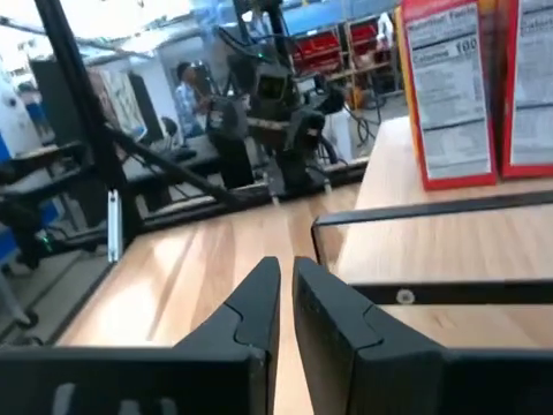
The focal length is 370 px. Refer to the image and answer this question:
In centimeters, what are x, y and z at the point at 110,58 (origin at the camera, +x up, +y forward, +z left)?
(154.9, 374.2, 173.1)

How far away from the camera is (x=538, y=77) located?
0.216 m

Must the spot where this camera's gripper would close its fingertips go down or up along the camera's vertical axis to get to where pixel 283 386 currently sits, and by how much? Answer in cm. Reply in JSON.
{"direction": "down", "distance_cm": 12.3}

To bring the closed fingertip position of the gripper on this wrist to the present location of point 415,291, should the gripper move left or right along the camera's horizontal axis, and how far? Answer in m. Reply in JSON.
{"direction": "right", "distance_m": 0.057}

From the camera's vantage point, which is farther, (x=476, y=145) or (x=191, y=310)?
(x=191, y=310)

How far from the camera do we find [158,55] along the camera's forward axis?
3.756m

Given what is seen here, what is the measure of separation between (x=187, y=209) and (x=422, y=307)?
0.678 meters

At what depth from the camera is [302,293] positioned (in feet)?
0.298

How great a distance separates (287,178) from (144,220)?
32.3cm

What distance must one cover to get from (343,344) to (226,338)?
21mm

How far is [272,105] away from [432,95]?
378mm

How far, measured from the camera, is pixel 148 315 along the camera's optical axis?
445 millimetres

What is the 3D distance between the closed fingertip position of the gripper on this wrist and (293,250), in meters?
0.409

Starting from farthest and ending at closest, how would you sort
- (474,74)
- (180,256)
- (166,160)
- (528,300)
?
(166,160)
(180,256)
(474,74)
(528,300)

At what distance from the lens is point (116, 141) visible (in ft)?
2.381

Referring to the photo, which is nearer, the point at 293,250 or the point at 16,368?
the point at 16,368

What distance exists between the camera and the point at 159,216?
0.791 meters

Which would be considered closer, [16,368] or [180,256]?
[16,368]

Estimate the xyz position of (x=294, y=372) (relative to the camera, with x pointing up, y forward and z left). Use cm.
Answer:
(-13.5, 30.6, -1.4)

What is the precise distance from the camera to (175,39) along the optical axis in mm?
3755

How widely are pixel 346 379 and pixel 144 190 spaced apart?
31.80 inches

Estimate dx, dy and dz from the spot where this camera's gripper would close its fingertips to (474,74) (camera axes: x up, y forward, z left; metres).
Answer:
(0.099, 0.121, -0.115)

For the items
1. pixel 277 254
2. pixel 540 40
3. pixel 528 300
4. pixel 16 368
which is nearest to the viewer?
pixel 16 368

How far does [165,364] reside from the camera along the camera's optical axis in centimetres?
3.3

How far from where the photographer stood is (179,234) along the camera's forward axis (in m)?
0.685

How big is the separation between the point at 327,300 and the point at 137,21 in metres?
4.487

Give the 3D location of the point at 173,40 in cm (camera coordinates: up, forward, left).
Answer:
(171.8, 377.3, 106.9)
